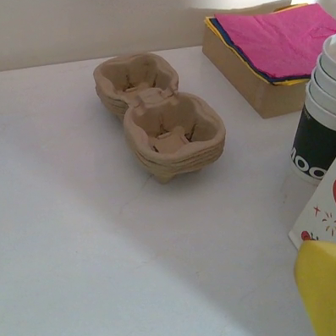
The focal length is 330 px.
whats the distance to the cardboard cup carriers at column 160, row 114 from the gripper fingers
About 32.9cm straight-line.
